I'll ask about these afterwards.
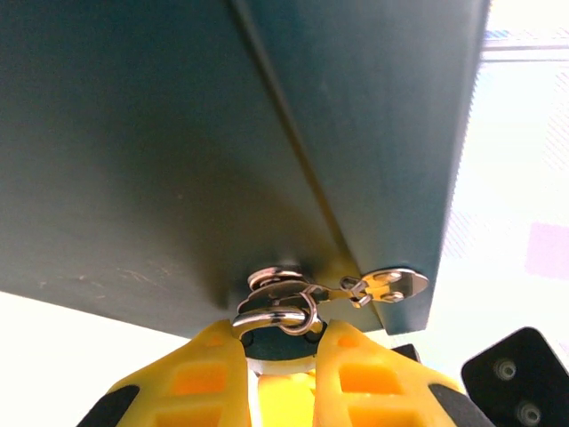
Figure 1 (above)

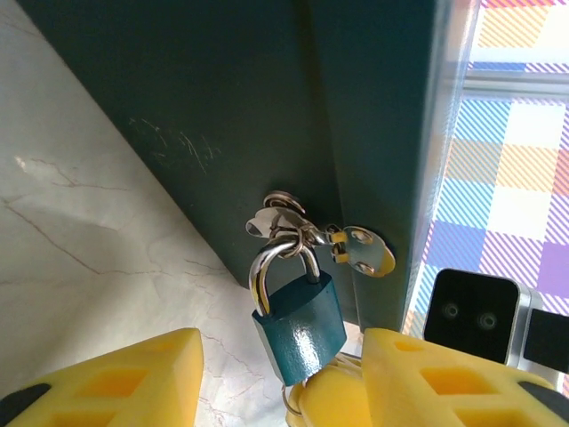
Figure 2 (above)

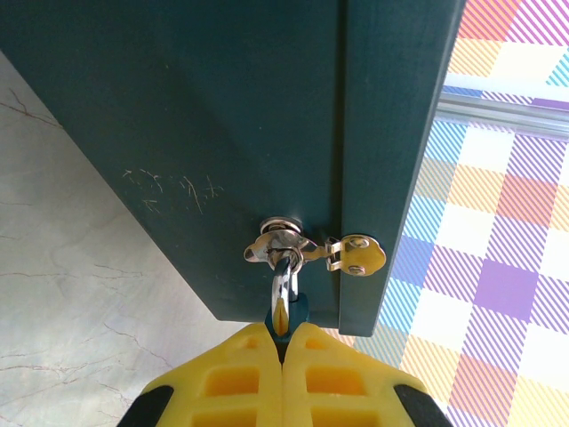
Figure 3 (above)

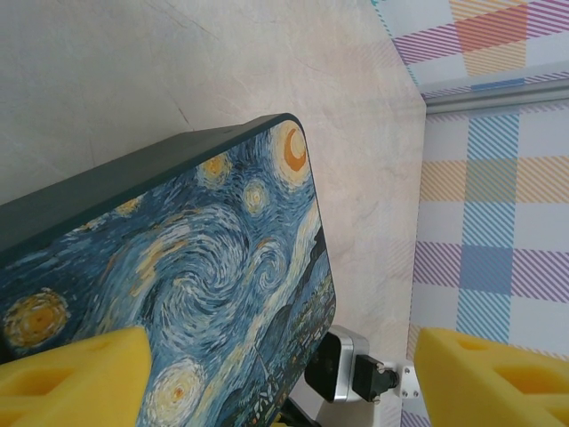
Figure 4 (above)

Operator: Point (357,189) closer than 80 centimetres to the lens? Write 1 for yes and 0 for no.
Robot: 1
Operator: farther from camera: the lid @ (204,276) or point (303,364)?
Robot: Point (303,364)
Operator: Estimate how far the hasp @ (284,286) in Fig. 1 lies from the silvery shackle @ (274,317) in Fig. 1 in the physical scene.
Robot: About 0.7 centimetres
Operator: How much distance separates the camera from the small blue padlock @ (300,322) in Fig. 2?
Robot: About 9.5 centimetres
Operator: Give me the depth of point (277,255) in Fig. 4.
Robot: About 15.9 centimetres
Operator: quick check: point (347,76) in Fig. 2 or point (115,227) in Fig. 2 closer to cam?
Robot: Point (347,76) in Fig. 2
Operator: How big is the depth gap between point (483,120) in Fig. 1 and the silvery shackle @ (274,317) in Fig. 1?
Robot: About 55.3 centimetres
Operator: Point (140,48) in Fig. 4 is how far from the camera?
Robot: About 18.1 centimetres
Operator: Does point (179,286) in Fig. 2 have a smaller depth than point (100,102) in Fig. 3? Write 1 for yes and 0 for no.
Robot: 0
